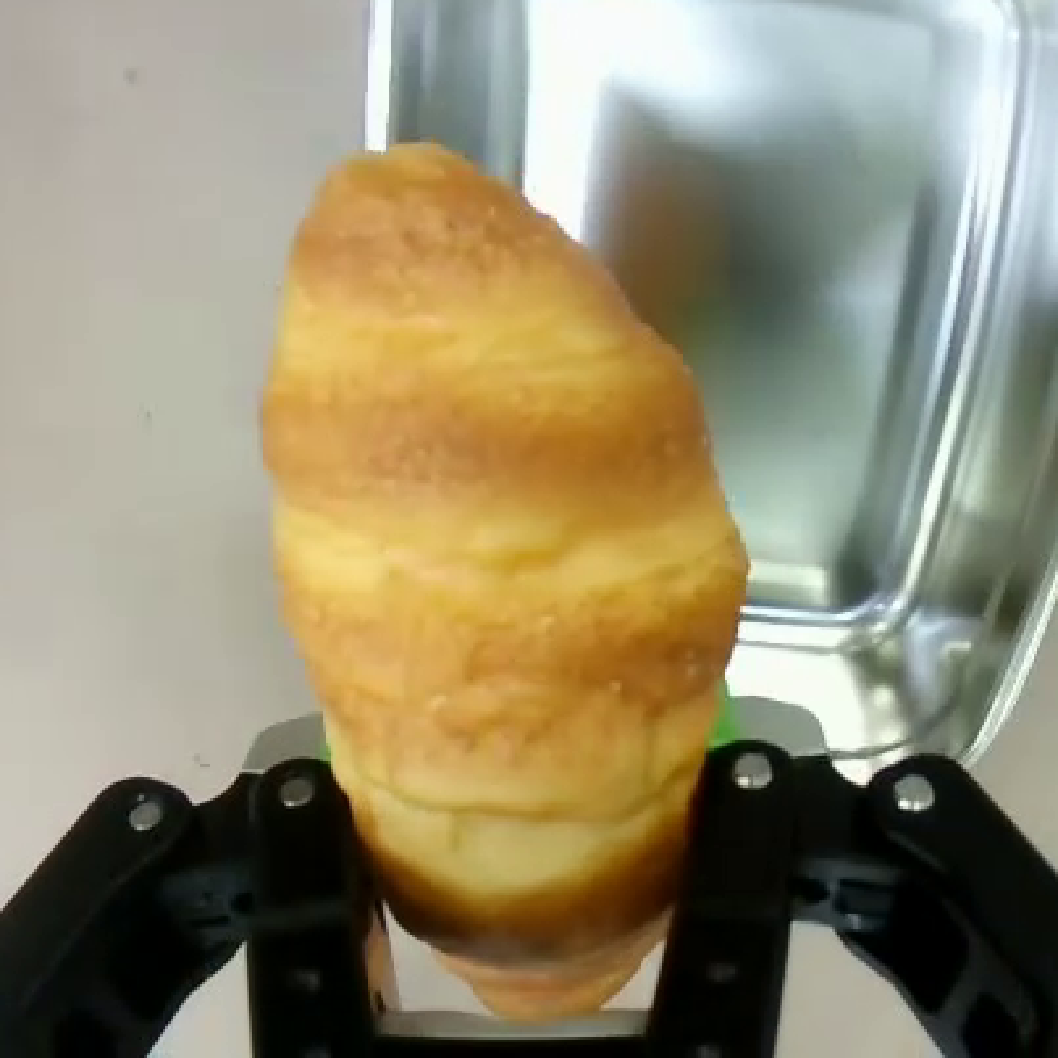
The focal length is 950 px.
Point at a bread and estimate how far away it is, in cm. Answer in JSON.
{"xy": [502, 586], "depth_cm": 9.0}
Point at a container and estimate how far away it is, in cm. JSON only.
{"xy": [1038, 190], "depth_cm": 16.6}
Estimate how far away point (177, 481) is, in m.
0.240
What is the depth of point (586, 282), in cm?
9.8
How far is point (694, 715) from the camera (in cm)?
9.7
